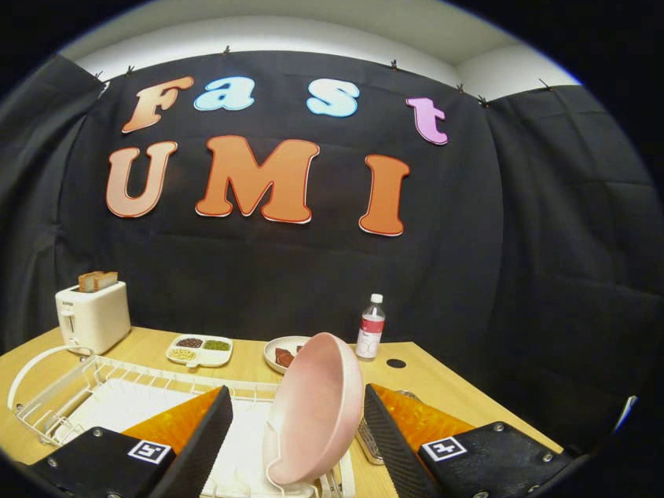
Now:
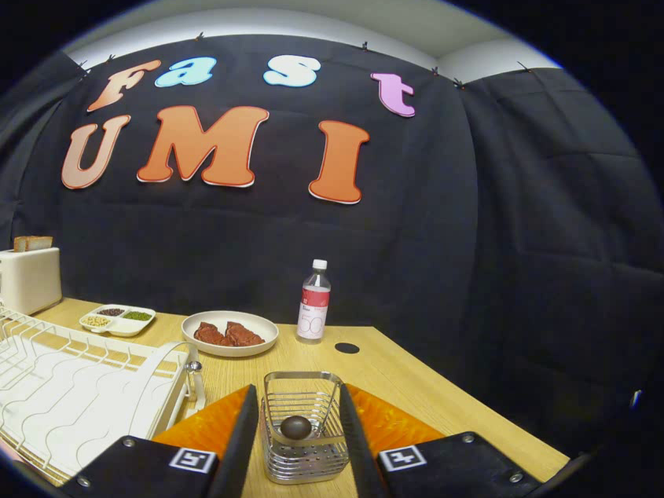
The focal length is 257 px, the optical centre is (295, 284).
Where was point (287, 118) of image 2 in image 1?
[336, 151]
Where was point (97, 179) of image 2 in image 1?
[150, 209]
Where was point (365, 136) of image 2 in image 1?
[406, 169]
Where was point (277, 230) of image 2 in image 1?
[333, 262]
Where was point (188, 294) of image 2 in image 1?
[250, 320]
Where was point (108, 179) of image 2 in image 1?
[162, 210]
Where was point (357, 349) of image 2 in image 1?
[404, 364]
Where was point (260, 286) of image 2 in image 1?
[318, 311]
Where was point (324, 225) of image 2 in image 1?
[372, 257]
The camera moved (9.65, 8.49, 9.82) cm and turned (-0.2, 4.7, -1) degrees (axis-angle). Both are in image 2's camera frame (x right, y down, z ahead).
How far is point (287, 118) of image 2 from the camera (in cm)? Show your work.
Same point in image 1: (336, 151)
Lens distortion: too large to triangulate
Depth: about 59.4 cm
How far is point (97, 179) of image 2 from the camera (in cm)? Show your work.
Same point in image 1: (150, 209)
Lens distortion: too large to triangulate
Depth: about 53.8 cm
